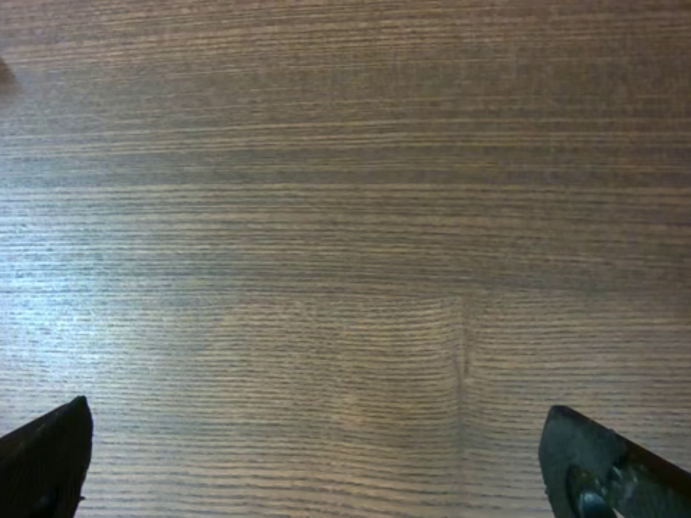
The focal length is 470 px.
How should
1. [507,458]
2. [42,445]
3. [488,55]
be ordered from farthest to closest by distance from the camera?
[488,55]
[507,458]
[42,445]

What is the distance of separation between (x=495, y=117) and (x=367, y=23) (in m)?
0.067

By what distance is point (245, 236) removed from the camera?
0.613ft

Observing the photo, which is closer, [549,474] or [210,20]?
[549,474]

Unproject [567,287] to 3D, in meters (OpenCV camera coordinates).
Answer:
(0.084, 0.011, 0.182)

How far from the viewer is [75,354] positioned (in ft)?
0.598

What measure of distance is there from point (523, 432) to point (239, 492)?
0.108 meters

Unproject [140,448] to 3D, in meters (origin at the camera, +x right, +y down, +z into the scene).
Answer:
(-0.080, 0.074, 0.177)

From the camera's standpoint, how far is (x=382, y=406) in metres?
0.177

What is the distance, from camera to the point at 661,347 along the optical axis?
7.01 inches

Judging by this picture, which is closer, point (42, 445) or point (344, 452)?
point (42, 445)

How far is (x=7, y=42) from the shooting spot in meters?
0.201

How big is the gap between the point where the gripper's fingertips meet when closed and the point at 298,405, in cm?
8.7

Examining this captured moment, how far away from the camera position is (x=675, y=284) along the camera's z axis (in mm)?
181

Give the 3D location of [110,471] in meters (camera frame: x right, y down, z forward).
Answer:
(-0.092, 0.083, 0.176)

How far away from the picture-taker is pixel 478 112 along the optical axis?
19.1 cm

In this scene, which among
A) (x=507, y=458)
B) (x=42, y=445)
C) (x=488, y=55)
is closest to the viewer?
(x=42, y=445)

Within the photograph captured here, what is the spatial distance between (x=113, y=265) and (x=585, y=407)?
0.627ft

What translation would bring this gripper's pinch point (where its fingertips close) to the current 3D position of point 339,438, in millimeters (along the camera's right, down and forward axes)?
(3, 33, 81)

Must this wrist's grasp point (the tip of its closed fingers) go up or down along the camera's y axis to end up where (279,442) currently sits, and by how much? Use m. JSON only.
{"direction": "down", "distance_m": 0.035}

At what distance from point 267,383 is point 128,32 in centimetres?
16.4

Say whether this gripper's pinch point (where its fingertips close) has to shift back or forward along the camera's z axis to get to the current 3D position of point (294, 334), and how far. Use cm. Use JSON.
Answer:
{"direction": "forward", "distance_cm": 8.7}

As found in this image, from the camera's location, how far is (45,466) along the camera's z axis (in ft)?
0.251

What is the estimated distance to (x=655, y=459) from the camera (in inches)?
2.87

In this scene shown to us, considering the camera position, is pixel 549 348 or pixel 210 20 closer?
pixel 549 348

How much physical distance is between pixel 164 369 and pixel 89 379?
0.031 meters
